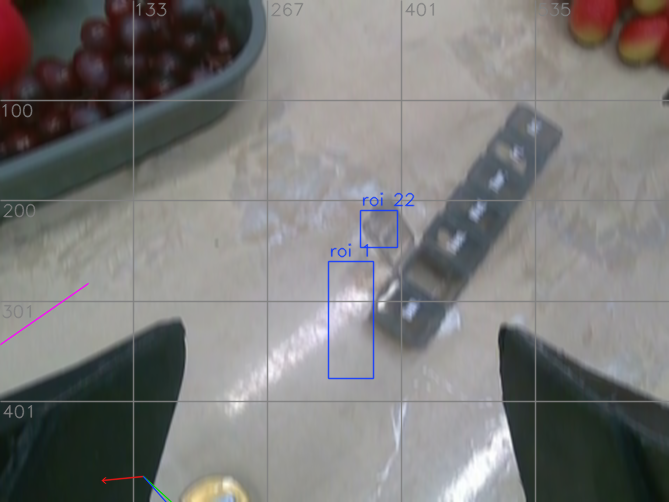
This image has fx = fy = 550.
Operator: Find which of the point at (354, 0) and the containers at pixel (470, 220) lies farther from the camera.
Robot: The point at (354, 0).
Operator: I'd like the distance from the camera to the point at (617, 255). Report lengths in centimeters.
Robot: 37.4 cm.
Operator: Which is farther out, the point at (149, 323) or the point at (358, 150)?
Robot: The point at (358, 150).
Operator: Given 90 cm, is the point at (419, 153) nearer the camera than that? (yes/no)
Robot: Yes.
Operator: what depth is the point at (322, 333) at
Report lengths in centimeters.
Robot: 32.9 cm.
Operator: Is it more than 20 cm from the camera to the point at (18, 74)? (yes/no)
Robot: Yes.
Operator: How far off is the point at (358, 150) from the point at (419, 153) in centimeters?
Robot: 4.4 cm.
